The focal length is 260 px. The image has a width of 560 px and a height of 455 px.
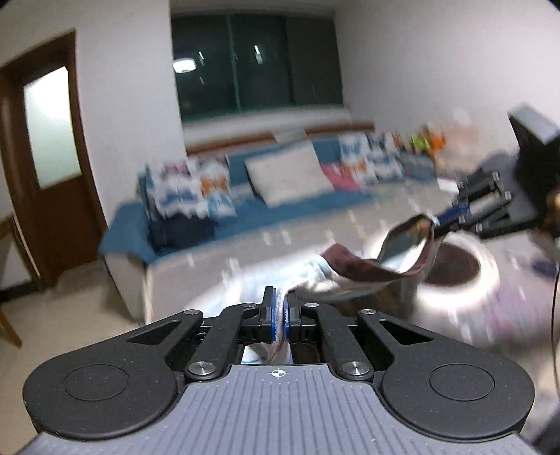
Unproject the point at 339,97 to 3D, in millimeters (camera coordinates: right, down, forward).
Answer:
(764, -1680, 2958)

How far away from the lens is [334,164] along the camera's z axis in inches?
87.30

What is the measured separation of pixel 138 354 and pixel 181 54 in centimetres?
290.1

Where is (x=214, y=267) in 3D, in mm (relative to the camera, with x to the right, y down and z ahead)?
(-143, 84, 561)

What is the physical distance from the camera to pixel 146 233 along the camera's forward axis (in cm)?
135.2

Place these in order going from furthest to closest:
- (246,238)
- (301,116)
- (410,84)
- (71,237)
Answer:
(301,116) → (410,84) → (71,237) → (246,238)

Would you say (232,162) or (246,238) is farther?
(232,162)

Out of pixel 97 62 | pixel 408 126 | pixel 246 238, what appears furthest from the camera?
pixel 408 126

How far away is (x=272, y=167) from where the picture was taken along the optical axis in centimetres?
194.7

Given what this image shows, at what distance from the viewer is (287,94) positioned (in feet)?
8.960

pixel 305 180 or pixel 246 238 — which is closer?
pixel 246 238

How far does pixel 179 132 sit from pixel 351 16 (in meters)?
2.410

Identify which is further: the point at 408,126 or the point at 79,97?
the point at 408,126

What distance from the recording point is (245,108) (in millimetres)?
2606

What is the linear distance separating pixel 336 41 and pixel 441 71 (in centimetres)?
158.0

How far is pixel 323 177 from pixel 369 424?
2078 millimetres

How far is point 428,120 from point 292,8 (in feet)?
6.561

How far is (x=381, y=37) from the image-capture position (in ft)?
6.652

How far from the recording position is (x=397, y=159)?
2190mm

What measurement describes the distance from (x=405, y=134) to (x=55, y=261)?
366.9 cm

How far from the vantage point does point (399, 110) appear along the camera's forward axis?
2278 millimetres

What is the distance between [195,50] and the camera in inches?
84.28

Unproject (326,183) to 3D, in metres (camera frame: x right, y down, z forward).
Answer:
(0.367, -0.360, 2.018)
